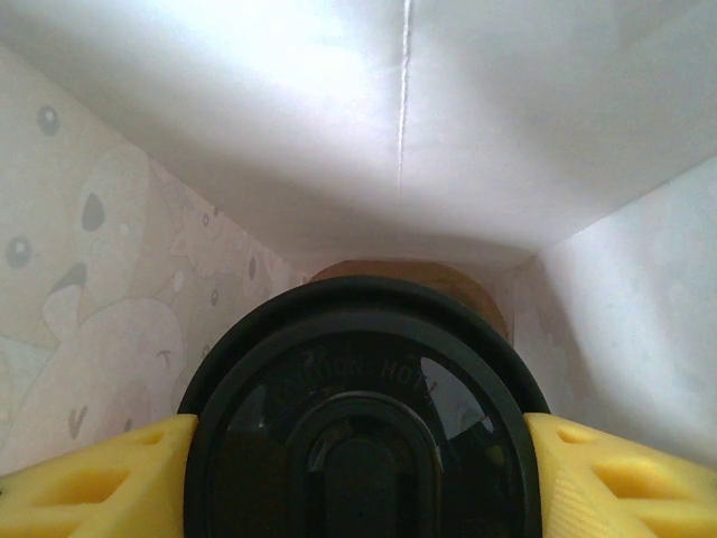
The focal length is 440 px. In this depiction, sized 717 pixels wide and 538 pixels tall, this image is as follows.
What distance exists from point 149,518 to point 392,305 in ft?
0.189

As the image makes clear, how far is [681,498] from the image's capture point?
0.065 meters

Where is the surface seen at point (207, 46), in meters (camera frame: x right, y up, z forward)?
(-0.022, 0.034, 0.065)

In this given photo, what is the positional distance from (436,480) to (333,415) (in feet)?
0.074

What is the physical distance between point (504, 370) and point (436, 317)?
1.8cm

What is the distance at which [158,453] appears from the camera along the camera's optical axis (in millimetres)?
76

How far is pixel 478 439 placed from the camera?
0.082 meters

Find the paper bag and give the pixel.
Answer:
[471, 135]

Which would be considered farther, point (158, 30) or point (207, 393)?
point (207, 393)

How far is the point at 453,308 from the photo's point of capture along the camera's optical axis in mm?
95

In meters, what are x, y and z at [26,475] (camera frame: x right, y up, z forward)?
(-0.052, -0.032, 0.068)

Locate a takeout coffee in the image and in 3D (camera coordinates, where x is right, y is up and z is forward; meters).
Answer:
[359, 450], at (0.000, -0.033, 0.082)

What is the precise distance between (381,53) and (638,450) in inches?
3.01

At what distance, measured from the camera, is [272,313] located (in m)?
0.094

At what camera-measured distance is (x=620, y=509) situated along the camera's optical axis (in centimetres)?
5.9

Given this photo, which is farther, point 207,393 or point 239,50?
point 207,393

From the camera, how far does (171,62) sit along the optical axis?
69 mm

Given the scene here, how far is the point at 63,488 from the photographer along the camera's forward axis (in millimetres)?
70
